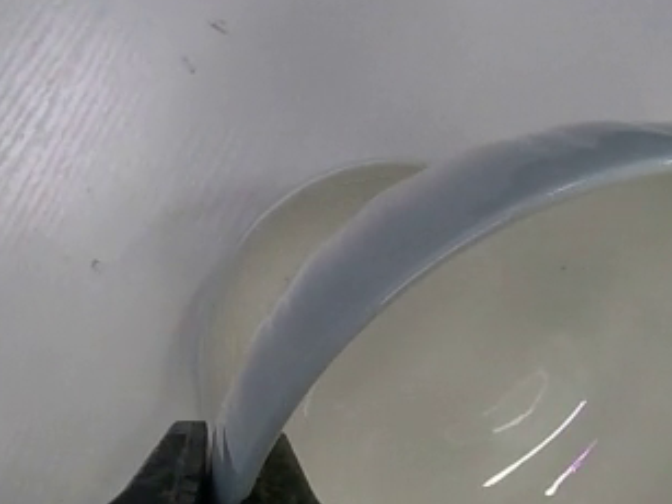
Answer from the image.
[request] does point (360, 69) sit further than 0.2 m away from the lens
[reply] Yes
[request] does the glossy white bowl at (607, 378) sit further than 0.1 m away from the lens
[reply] Yes
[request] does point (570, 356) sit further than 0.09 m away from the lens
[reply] Yes
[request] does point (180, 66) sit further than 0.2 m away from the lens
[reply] Yes
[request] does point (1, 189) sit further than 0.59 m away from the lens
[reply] No
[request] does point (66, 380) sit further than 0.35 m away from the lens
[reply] No
